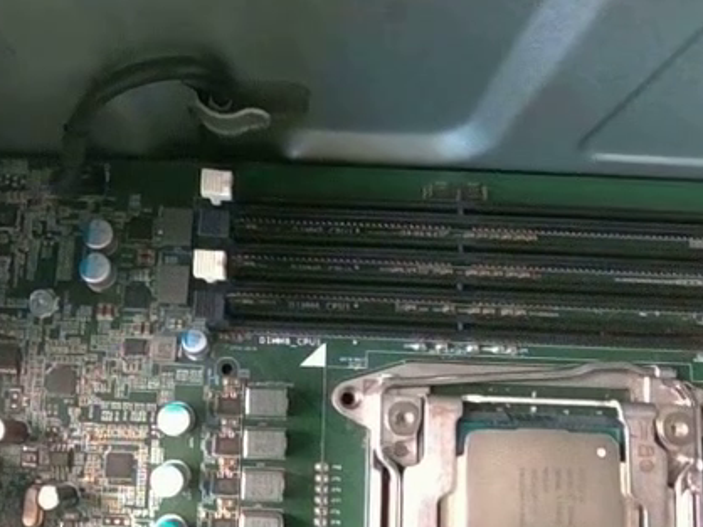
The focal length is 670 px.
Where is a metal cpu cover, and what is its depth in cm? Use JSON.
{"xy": [528, 505], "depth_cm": 16.2}
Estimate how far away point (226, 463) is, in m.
0.171
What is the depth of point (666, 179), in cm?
18.2
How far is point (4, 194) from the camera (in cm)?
18.2
